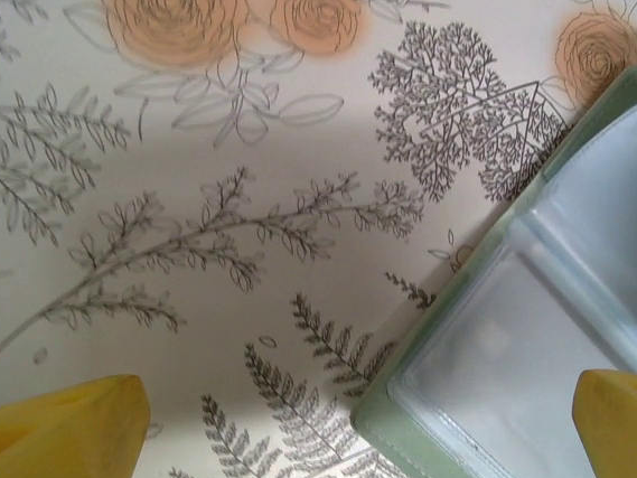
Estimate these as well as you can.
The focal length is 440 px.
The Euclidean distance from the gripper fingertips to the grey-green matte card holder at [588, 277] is 0.101 metres.
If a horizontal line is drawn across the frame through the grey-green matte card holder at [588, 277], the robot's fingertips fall below it.
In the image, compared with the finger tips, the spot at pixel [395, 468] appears lower.
